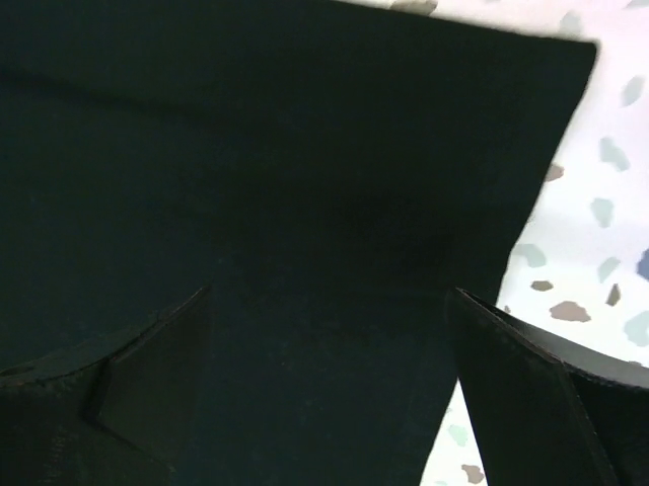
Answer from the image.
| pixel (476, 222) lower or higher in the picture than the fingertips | Higher. |
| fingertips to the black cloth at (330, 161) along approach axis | 7 cm. |
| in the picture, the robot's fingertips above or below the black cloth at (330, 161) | Below. |
